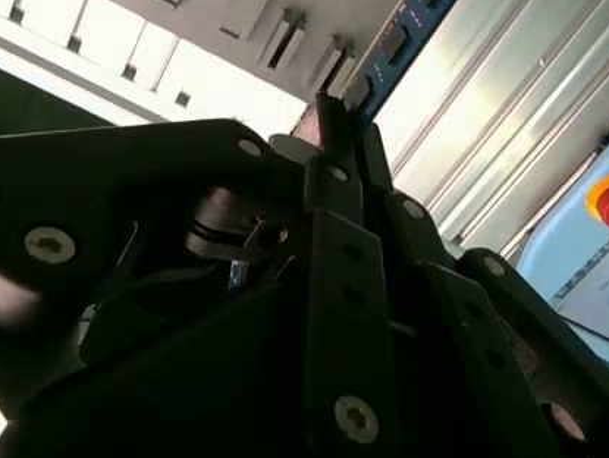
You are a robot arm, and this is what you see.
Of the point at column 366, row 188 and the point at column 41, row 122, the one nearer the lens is the point at column 366, row 188.
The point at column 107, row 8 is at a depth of 36 cm.
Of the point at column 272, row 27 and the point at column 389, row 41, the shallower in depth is the point at column 389, row 41.
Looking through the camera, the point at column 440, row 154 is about 42 cm away.
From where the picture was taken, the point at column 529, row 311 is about 12 cm away.
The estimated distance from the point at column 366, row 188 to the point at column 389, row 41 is 5 cm.
